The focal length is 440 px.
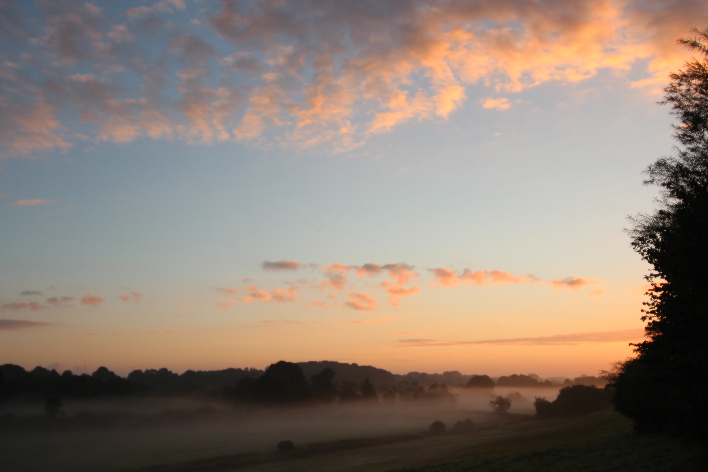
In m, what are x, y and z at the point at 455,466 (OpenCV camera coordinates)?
(7.29, 16.63, 31.92)

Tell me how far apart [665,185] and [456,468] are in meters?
22.4

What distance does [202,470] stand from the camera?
54344 millimetres

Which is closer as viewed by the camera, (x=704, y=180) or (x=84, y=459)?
(x=704, y=180)

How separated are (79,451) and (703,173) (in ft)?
270

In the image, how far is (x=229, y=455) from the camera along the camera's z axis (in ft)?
203

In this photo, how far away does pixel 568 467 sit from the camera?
2545 cm

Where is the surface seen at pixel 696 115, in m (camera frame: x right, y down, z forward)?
(16.45, -5.80, 21.30)

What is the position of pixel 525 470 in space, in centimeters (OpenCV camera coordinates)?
(1012, 1389, 2620)

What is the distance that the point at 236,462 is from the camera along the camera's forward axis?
5847 cm

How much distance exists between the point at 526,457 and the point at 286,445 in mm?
45547

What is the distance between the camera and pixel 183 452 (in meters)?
65.7

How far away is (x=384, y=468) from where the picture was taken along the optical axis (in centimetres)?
4150

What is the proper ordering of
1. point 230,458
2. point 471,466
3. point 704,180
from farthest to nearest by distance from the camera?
point 230,458, point 471,466, point 704,180

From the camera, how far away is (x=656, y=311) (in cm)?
2167

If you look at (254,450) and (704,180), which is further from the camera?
(254,450)

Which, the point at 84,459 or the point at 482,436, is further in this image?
the point at 482,436

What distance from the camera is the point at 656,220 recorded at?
23.2 metres

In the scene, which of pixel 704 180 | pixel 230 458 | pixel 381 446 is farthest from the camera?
pixel 381 446

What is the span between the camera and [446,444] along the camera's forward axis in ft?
212

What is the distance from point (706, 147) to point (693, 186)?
263cm

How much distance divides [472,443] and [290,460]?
24922 millimetres

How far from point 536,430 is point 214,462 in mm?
52851
